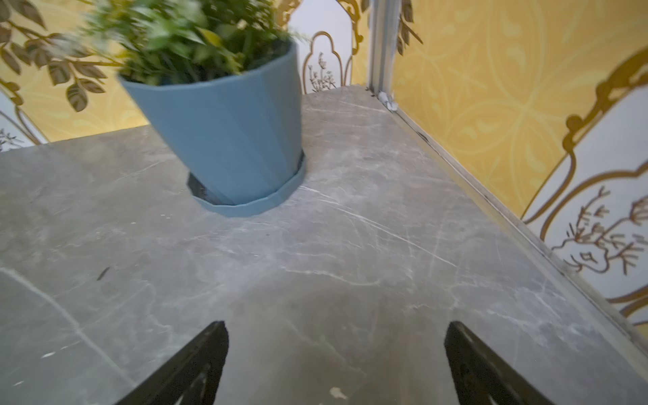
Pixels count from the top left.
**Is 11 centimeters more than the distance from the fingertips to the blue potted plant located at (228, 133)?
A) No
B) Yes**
A

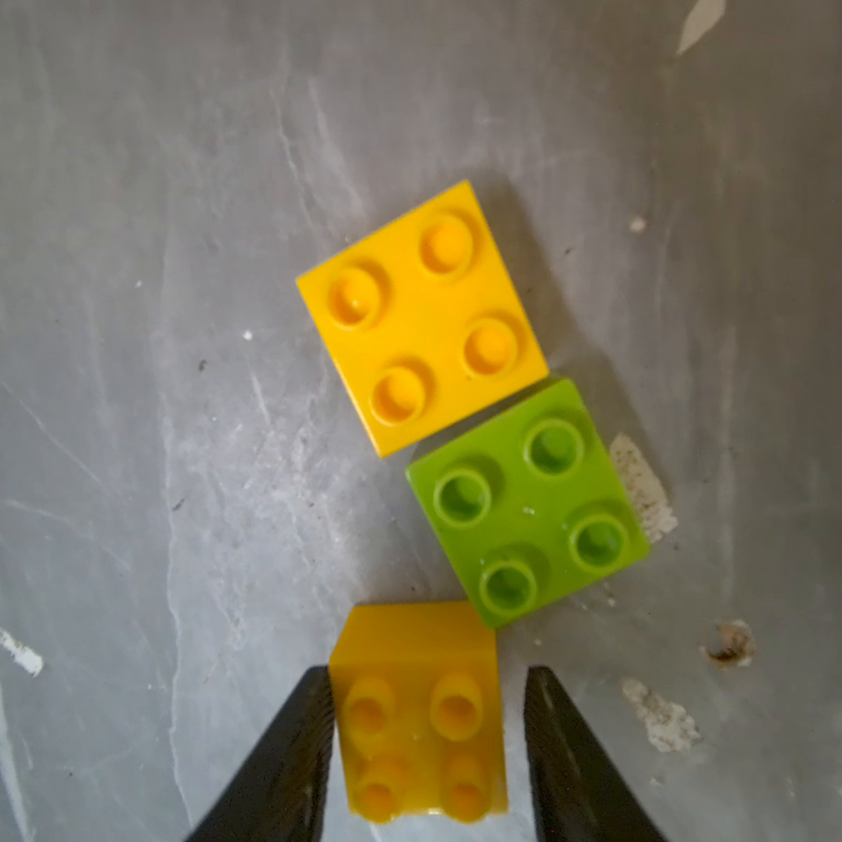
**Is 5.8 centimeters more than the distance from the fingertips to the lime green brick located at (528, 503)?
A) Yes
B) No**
A

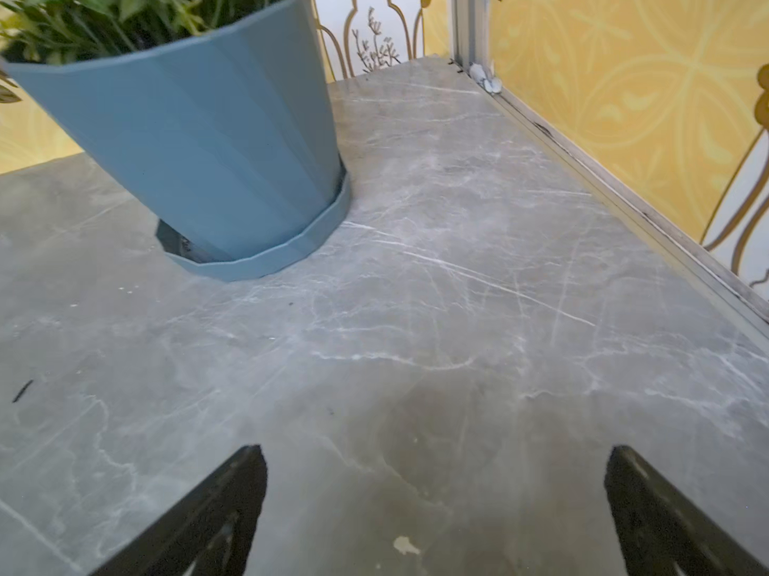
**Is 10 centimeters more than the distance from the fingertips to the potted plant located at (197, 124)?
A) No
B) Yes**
A

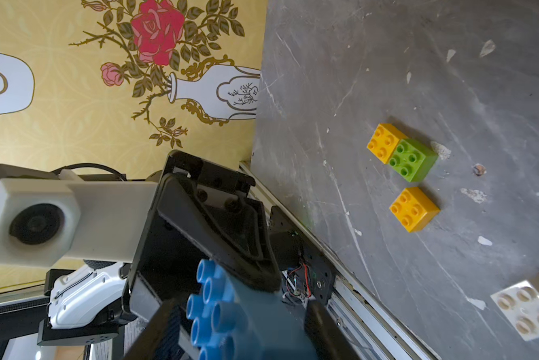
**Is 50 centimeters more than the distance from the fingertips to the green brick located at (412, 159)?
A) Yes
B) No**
A

